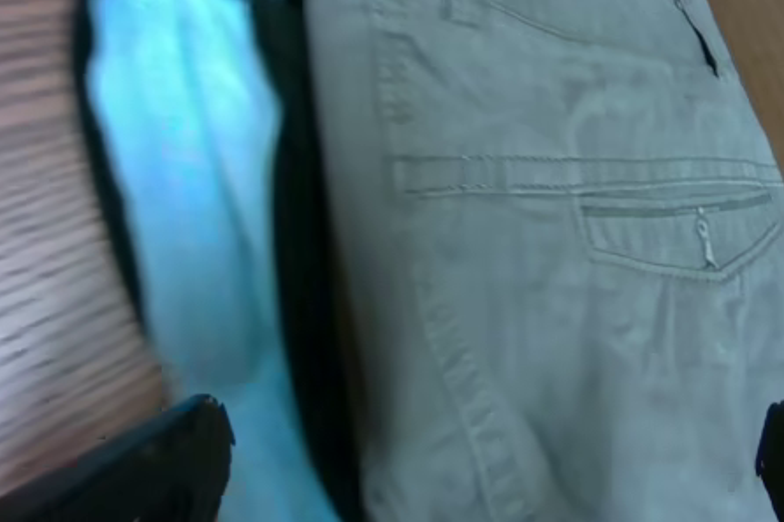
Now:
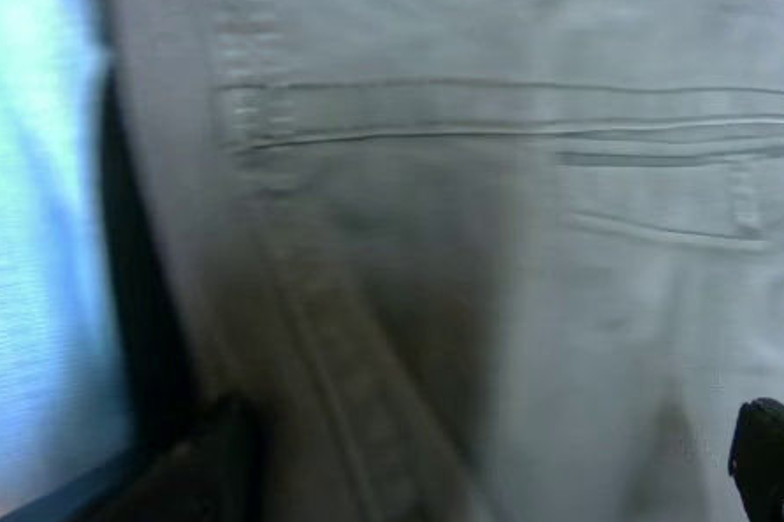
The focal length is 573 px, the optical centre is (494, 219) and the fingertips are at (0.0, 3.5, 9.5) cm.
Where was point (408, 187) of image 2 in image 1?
[489, 230]
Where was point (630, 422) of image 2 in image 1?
[636, 402]
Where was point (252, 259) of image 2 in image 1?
[400, 278]
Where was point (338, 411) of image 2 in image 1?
[450, 388]
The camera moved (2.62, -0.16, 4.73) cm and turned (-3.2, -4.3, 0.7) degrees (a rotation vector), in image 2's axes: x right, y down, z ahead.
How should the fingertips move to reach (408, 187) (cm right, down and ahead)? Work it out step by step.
Same point in image 1: (489, 230)
Lens distortion: small
Corrected for the turn = (489, 230) rotated by (3.2, 4.3, -0.7) degrees = (532, 198)
Parallax in x = 532 - 408 = 124 px
Pixels from centre = 532 - 494 = 38 px
Depth = (focal length * move right - pixels from centre * move ahead) / parallax = (573 * 2.62 - 38 * 4.73) / 124 = (1501.26 - 179.74) / 124 = 1321.52 / 124 = 10.7 cm
Right of the camera = (x - centre x) * depth / focal length = (408 - 494) * 10.7 / 573 = -1.6 cm
Down from the camera = (y - centre y) * depth / focal length = (187 - 219) * 10.7 / 573 = -0.6 cm
From the fingertips = (right, down, depth) - fingertips = (-1.6, -0.6, 10.7) - (0.0, 3.5, 9.5) = (-1.6, -4.1, 1.2) cm
Would closing now pinch that exact spot? no
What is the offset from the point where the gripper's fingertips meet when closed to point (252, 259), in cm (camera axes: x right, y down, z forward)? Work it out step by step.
Same point in image 1: (400, 278)
Lens distortion: small
Corrected for the turn = (400, 278) rotated by (3.2, 4.3, -0.7) degrees = (445, 246)
Parallax in x = 445 - 252 = 193 px
Pixels from centre = 445 - 494 = -49 px
Depth = (focal length * move right - pixels from centre * move ahead) / parallax = (573 * 2.62 - (-49) * 4.73) / 193 = (1501.26 - (-231.77)) / 193 = 1733.03 / 193 = 9.0 cm
Right of the camera = (x - centre x) * depth / focal length = (252 - 494) * 9.0 / 573 = -3.8 cm
Down from the camera = (y - centre y) * depth / focal length = (259 - 219) * 9.0 / 573 = 0.6 cm
From the fingertips = (right, down, depth) - fingertips = (-3.8, 0.6, 9.0) - (0.0, 3.5, 9.5) = (-3.8, -2.9, -0.5) cm
Would closing now pinch that exact spot? no
